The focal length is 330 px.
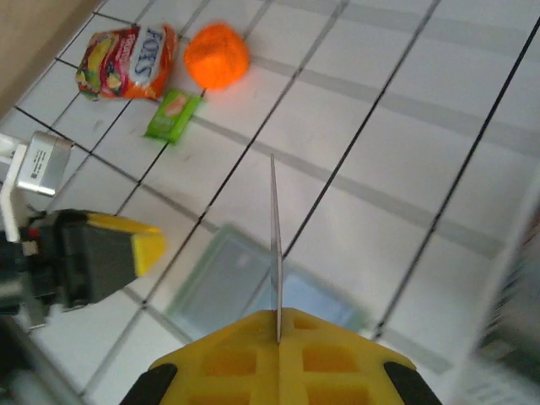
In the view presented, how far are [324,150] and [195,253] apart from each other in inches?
6.51

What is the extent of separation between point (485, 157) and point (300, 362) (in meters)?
0.295

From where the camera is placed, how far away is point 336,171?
0.323 metres

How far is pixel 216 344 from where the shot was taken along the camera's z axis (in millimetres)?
71

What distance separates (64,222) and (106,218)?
3.4cm

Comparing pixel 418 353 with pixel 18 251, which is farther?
pixel 418 353

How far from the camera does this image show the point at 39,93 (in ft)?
1.682

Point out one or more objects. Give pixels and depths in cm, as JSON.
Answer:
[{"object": "blurred holder", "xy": [237, 287], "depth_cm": 29.9}]

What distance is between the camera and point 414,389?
0.054 metres

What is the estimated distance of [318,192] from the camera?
0.320m

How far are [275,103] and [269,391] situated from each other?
0.350m

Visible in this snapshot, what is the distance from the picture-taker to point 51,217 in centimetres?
26.1

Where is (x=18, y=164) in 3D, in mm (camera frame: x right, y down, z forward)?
(-171, -28, 224)

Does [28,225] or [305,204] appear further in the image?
[305,204]

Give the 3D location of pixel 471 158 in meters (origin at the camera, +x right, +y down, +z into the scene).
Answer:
(0.177, -0.042, 0.290)

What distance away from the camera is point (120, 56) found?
1.340 ft

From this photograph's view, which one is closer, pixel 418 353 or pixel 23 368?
pixel 418 353

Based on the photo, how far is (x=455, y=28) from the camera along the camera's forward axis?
1.117ft
